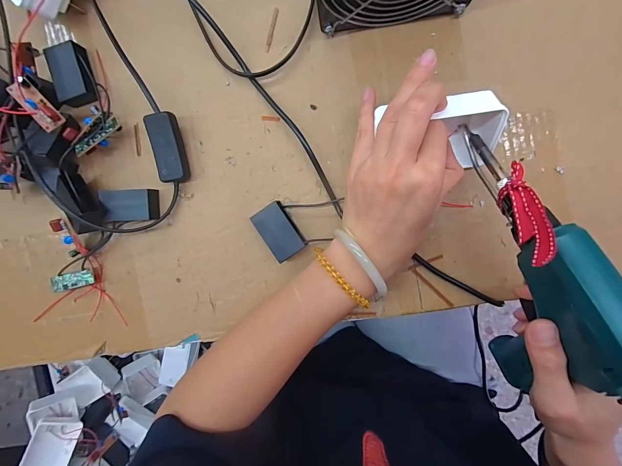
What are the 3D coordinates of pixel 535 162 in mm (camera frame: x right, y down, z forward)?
(187, -59, 259)

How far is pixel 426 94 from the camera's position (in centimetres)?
18.7

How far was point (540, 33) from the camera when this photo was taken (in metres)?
0.254

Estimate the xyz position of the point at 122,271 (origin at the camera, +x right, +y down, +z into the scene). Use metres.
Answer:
(-0.186, 0.038, 0.306)

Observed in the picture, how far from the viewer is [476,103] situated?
21.7 centimetres

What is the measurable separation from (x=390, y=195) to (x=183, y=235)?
199mm

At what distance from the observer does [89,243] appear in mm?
310

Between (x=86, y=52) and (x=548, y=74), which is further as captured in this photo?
(x=86, y=52)

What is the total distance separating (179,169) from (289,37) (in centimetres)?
15.1

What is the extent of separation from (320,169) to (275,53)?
11.2cm

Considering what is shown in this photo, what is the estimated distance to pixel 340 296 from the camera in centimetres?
23.7

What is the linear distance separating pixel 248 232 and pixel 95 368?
0.383 meters

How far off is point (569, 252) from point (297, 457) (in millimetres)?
260

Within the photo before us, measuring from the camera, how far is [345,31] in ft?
0.875

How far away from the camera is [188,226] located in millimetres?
296

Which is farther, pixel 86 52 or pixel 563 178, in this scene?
pixel 86 52

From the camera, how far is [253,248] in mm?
291

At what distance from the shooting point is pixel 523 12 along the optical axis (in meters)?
0.254

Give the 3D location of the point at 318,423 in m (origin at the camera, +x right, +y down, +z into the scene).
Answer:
(0.008, 0.192, 0.312)

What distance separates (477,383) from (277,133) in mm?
405
